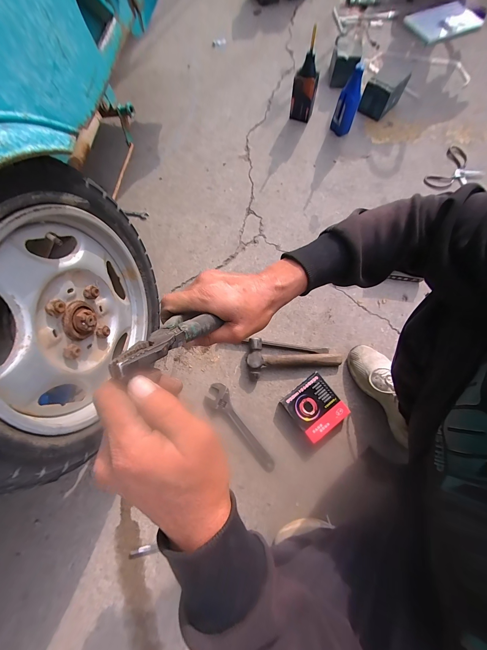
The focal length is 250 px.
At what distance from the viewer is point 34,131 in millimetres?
260

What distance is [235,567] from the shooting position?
0.561ft

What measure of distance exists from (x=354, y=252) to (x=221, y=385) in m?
0.481

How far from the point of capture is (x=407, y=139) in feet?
3.105

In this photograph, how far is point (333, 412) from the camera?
61.6 centimetres

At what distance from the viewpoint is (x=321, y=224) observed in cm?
80.3

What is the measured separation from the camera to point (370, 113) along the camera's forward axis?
1005mm

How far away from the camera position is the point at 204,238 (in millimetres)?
810

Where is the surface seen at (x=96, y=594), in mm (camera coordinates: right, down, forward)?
(-316, 579, 536)

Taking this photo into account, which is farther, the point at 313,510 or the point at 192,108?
the point at 192,108

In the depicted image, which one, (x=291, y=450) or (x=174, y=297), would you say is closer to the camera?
(x=174, y=297)

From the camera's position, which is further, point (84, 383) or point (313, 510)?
point (313, 510)

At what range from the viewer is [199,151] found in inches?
37.10

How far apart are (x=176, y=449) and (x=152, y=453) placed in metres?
0.015

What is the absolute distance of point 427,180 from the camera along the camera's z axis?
871 mm

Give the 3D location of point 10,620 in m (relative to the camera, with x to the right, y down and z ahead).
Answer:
(-0.482, 0.611, 0.517)

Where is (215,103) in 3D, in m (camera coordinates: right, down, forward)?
(-0.119, -0.945, 1.064)

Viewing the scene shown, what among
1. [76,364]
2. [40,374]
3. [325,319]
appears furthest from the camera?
[325,319]

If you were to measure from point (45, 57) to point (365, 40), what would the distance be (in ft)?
4.670

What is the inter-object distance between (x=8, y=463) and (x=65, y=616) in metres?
0.538

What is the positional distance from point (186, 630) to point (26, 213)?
1.367ft

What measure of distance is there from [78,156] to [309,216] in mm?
640

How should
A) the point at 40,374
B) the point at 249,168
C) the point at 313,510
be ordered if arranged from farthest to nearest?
1. the point at 249,168
2. the point at 313,510
3. the point at 40,374
